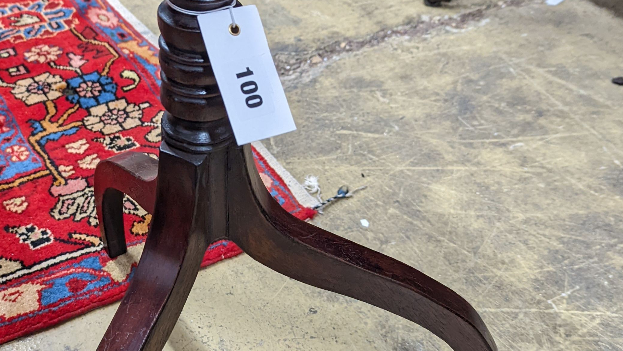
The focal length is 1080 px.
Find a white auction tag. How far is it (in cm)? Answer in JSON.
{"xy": [245, 73], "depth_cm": 63.9}
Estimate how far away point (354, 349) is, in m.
0.880
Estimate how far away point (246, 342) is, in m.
0.886
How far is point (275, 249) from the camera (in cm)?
73.3
